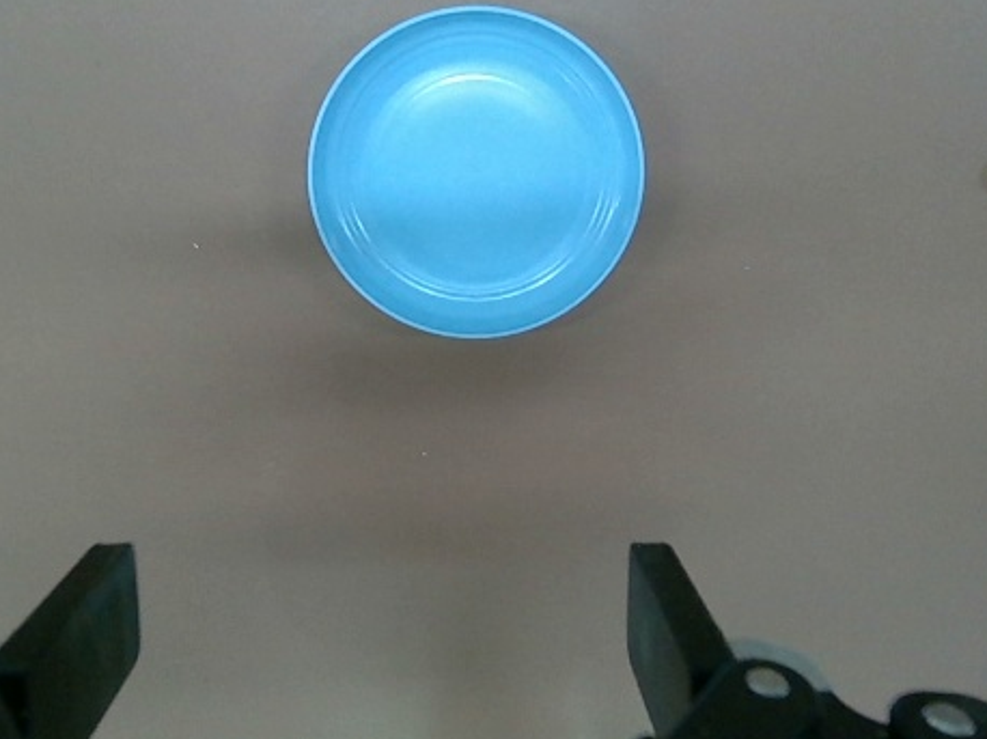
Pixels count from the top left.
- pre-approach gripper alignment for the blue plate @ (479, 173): Right 3.5 cm; up 7.6 cm.
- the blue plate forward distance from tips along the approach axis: 35.0 cm.
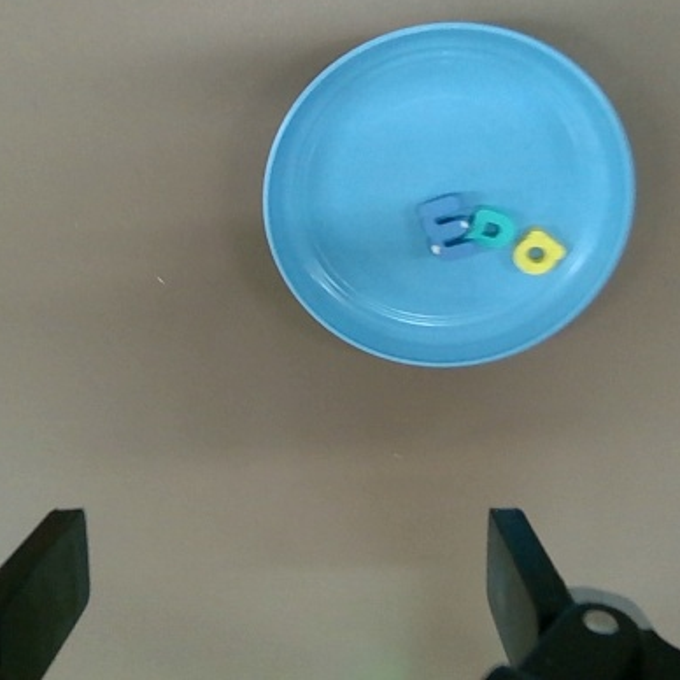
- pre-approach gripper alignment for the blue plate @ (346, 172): Right 1.7 cm; up 9.6 cm.
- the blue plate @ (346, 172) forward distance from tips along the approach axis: 22.4 cm.
